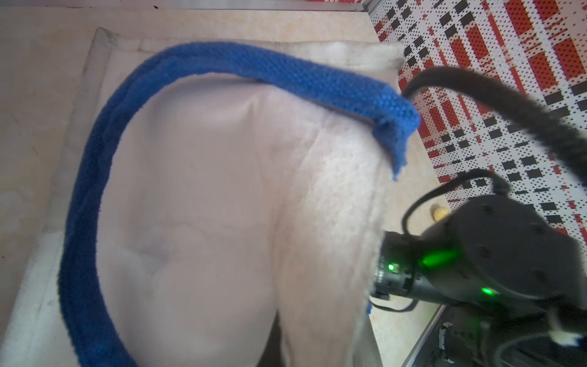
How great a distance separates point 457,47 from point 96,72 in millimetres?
721

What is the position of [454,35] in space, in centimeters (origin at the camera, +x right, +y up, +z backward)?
(38.9, 33.1, -49.8)

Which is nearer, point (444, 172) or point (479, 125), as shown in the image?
point (479, 125)

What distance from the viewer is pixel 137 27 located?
0.30 metres

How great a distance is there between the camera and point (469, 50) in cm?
48.6

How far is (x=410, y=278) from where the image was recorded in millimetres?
177

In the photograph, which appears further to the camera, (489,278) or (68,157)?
(68,157)

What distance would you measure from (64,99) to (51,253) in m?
0.17

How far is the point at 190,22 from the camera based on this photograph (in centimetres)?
34.5

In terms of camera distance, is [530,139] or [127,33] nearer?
[127,33]

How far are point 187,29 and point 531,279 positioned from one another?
47.6 centimetres

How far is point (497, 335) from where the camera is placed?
0.471 ft

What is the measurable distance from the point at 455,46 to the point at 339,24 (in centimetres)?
28.8

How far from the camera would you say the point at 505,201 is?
0.13 m

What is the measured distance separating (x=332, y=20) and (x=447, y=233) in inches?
22.02

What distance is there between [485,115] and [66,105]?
0.80 metres

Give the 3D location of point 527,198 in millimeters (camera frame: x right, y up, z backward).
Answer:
(574, -40, -504)

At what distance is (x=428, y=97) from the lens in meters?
0.59

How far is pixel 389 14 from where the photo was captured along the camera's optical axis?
58.9cm

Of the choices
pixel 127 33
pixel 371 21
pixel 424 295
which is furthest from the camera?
pixel 371 21

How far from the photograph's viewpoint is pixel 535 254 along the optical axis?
0.11 meters

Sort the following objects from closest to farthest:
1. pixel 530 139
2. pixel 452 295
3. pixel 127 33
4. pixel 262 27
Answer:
pixel 452 295, pixel 127 33, pixel 262 27, pixel 530 139

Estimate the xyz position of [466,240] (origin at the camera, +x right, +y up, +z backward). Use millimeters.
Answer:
(102, -33, -121)
